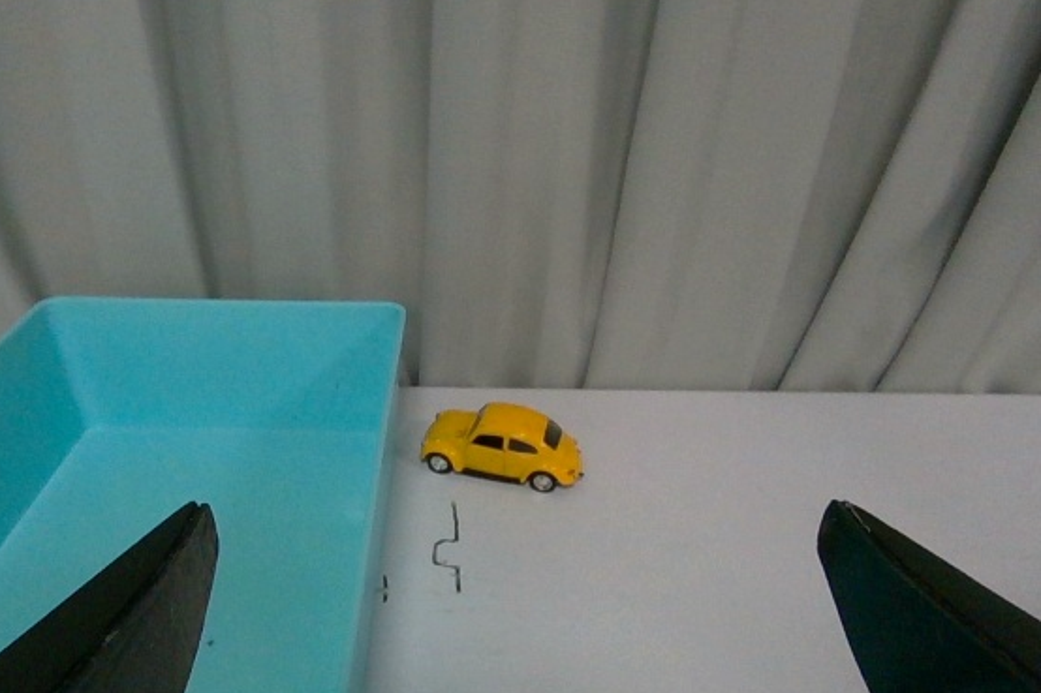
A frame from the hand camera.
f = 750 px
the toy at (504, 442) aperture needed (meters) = 0.049
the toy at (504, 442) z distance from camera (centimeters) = 47.3
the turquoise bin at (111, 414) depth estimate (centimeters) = 53.6
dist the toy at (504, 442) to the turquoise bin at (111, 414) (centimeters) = 28.3
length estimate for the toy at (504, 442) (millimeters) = 99
